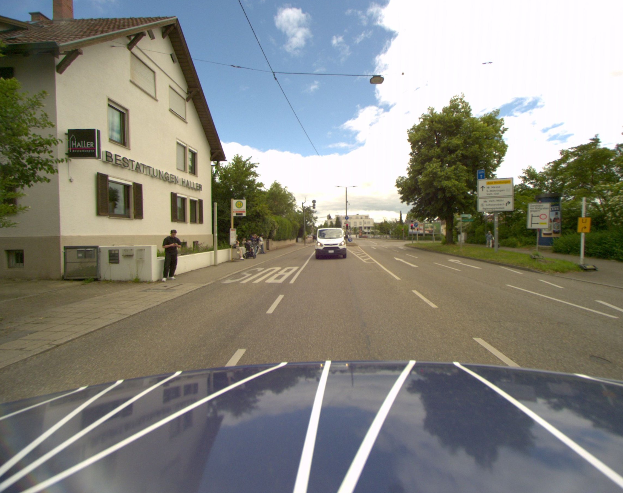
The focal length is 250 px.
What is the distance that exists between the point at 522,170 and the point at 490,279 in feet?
70.3

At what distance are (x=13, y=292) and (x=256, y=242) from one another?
1054 cm

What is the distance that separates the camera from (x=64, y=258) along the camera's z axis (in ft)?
28.4

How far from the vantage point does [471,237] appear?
31.0 meters

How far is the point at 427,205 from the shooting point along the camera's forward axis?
82.9 ft

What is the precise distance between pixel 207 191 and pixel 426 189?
18.0 metres

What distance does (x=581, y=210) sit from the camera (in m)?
17.5

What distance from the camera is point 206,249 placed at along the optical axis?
1650 cm

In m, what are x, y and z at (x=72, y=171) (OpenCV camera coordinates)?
(-8.13, -2.57, 9.04)

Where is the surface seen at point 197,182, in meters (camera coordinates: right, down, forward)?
(-7.36, -4.24, 16.69)

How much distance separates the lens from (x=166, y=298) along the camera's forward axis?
7.15 metres

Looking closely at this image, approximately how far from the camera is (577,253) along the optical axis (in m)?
13.7

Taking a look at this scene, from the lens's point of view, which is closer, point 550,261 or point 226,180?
point 550,261

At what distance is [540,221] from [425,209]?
14533 millimetres

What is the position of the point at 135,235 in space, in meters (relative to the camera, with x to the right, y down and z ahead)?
(-7.85, -0.53, 11.80)

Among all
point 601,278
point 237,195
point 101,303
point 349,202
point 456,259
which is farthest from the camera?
point 349,202

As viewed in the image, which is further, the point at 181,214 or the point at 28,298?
the point at 181,214

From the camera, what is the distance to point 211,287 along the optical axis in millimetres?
8536

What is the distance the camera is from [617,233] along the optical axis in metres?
11.5

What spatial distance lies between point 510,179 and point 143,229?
2105 cm

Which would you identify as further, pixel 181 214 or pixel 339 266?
pixel 181 214

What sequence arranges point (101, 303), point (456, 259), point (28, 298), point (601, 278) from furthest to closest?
point (456, 259)
point (601, 278)
point (28, 298)
point (101, 303)

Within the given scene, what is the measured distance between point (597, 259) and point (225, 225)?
23083 millimetres
